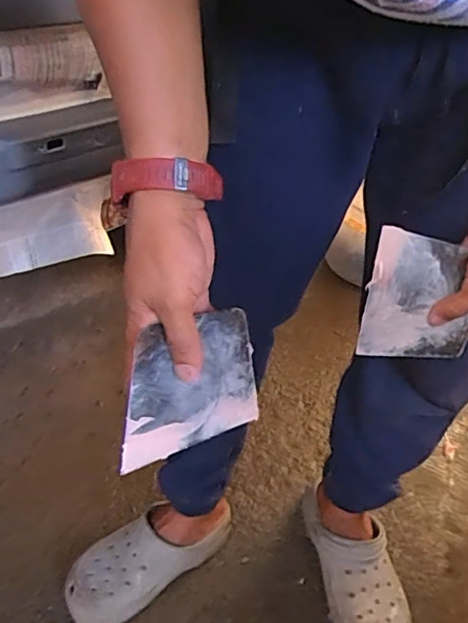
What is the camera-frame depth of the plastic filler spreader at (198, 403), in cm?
41.3
